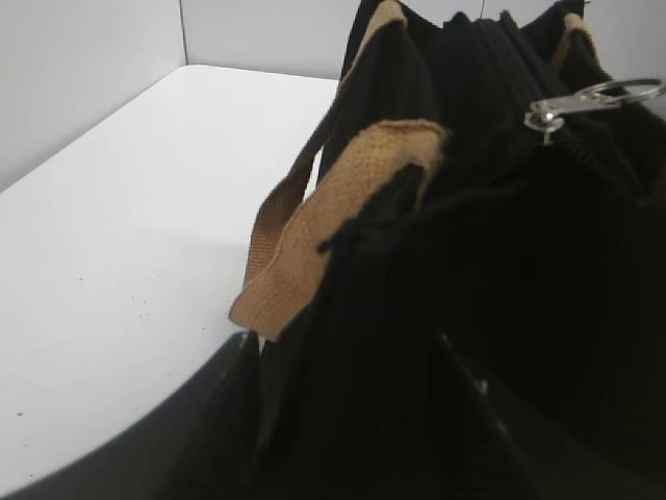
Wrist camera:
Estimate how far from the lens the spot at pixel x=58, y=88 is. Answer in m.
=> 0.437 m
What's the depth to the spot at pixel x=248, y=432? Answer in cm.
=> 10.6 cm
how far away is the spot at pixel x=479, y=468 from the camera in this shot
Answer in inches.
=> 3.3 in
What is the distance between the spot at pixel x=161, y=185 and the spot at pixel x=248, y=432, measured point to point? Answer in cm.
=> 33.4 cm
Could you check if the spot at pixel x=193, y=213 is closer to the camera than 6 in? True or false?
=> False
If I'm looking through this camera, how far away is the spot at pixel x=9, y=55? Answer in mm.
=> 382 mm
